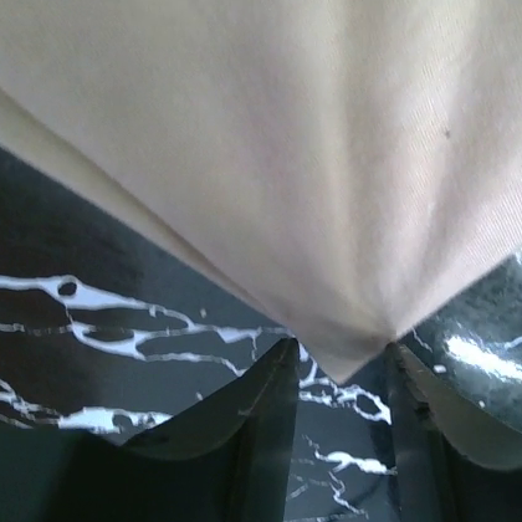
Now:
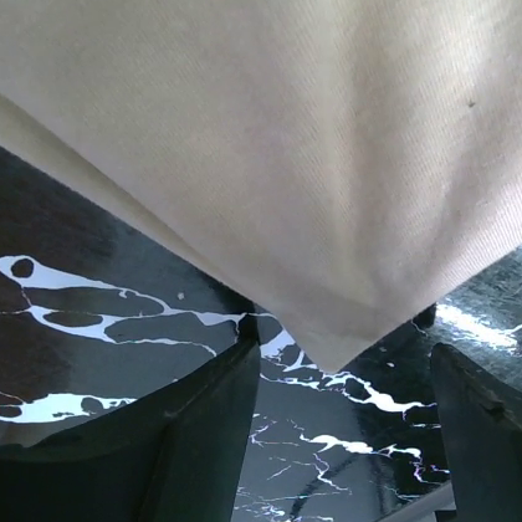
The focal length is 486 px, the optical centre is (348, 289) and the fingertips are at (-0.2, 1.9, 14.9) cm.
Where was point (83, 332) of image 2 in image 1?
[117, 349]
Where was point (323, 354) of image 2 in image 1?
[333, 367]
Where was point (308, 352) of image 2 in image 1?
[321, 365]
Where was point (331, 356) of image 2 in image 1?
[339, 368]
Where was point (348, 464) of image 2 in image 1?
[378, 487]
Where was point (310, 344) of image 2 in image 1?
[321, 357]
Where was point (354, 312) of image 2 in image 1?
[358, 325]
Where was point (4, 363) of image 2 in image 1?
[46, 379]
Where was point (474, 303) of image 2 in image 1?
[472, 318]
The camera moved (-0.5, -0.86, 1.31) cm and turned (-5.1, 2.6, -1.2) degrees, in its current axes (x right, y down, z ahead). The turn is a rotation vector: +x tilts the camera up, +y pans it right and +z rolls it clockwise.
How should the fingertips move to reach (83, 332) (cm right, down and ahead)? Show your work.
In image 1: (117, 349)
Lens distortion: small
With the camera's turn undone = (117, 349) rotated by (5.1, -2.6, 1.2) degrees = (90, 301)
Shift in y = 301 - 332 = -31 px
Pixels from centre = 301 - 289 = 12 px
Depth = (focal length * move down - pixels from centre * move ahead) / shift = (486 * (-0.86) - 12 * 1.31) / (-31) = (-417.96 - 15.72) / (-31) = -433.68 / (-31) = 14.0 cm
Right of the camera = (x - centre x) * depth / focal length = (83 - 348) * 14.0 / 486 = -7.6 cm
Down from the camera = (y - centre y) * depth / focal length = (332 - 289) * 14.0 / 486 = 1.2 cm
Offset = (right, down, depth) - fingertips = (-7.6, 1.2, 14.0) - (-0.2, 1.9, 14.9) = (-7.4, -0.7, -0.9) cm
Would the fingertips close on that exact spot? no
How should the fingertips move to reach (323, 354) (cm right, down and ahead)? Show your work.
In image 1: (333, 367)
Lens distortion: small
With the camera's turn undone = (333, 367) rotated by (5.1, -2.6, 1.2) degrees = (310, 323)
Shift in y = 323 - 354 = -31 px
Pixels from centre = 323 - 289 = 34 px
Depth = (focal length * move down - pixels from centre * move ahead) / shift = (486 * (-0.86) - 34 * 1.31) / (-31) = (-417.96 - 44.54) / (-31) = -462.5 / (-31) = 14.9 cm
Right of the camera = (x - centre x) * depth / focal length = (323 - 348) * 14.9 / 486 = -0.8 cm
Down from the camera = (y - centre y) * depth / focal length = (354 - 289) * 14.9 / 486 = 2.0 cm
Offset = (right, down, depth) - fingertips = (-0.8, 2.0, 14.9) - (-0.2, 1.9, 14.9) = (-0.6, 0.1, 0.0) cm
Would the fingertips close on that exact spot? yes
